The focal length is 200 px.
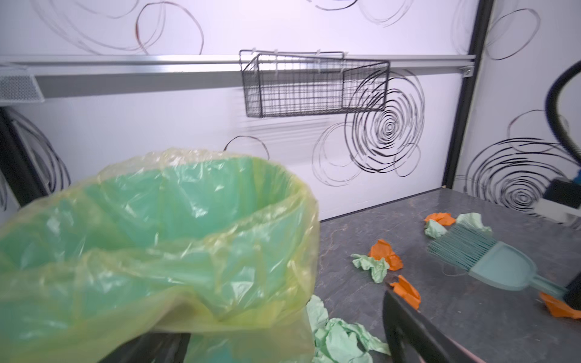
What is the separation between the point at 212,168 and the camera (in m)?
0.283

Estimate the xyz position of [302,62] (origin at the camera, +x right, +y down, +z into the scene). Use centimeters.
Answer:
(3.3, -27.2, 48.2)

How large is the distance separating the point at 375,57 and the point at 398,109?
182mm

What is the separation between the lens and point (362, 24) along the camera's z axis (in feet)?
1.762

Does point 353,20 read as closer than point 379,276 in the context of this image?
No

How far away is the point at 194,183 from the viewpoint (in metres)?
0.274

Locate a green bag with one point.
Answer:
(157, 235)

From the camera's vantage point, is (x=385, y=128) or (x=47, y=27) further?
(x=385, y=128)

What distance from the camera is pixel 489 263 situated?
1.418 ft

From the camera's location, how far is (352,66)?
548 mm

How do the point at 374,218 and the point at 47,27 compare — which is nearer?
the point at 47,27

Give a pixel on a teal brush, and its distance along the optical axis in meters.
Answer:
(490, 261), 0.439 meters

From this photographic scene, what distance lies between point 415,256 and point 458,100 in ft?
1.969

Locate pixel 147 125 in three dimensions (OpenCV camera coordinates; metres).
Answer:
(-0.317, -0.123, 0.455)

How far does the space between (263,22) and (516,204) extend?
91.2 cm

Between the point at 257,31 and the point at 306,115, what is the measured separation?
206 millimetres

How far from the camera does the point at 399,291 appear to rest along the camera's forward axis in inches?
14.60

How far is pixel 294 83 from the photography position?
51.4cm

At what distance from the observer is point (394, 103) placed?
651 millimetres
